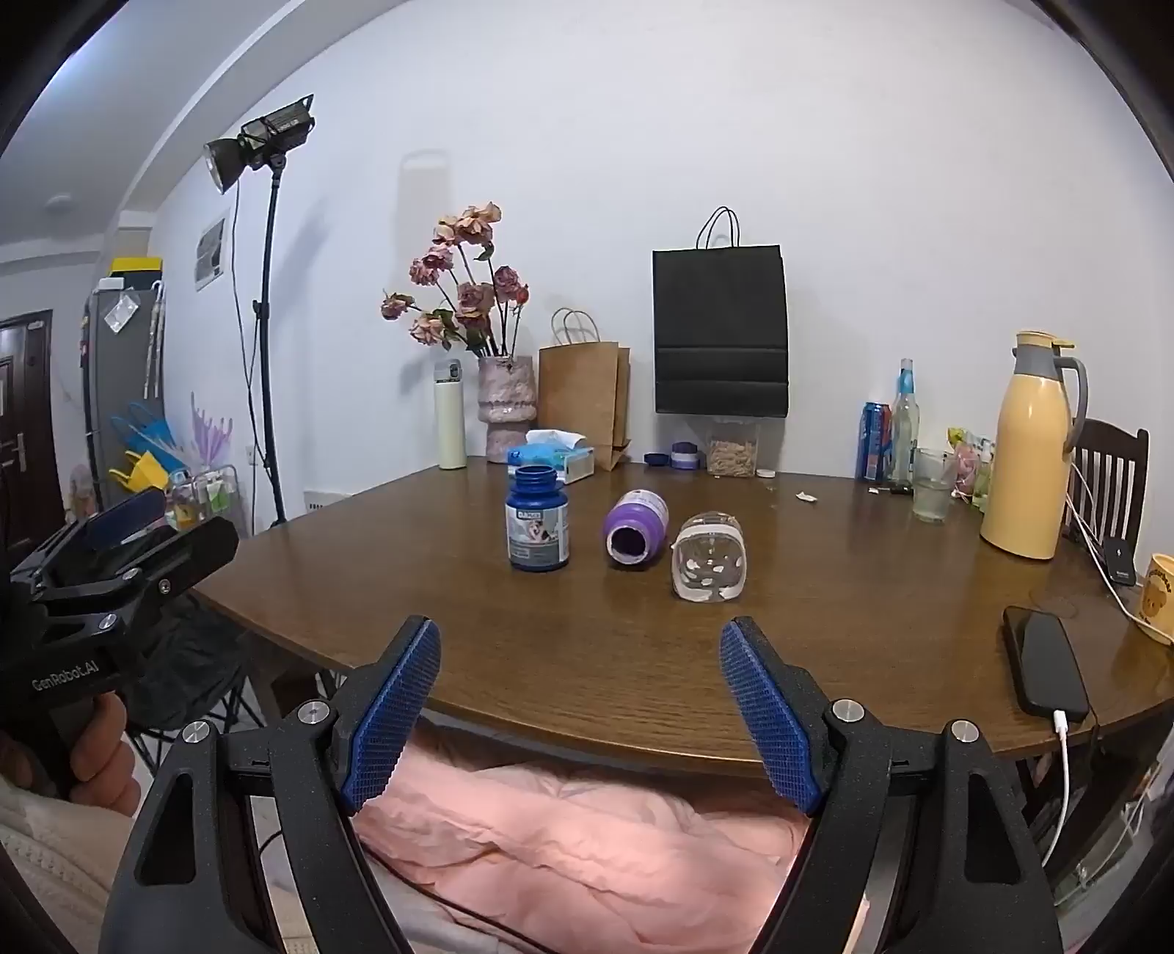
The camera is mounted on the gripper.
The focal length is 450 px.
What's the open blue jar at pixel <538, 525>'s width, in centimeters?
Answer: 6.1 cm
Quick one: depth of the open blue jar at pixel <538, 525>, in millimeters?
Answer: 431 mm
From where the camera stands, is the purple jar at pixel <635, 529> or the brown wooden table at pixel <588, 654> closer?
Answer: The brown wooden table
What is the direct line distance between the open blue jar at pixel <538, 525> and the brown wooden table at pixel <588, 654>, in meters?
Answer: 0.155 m
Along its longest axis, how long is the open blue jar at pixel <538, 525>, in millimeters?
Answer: 104 mm
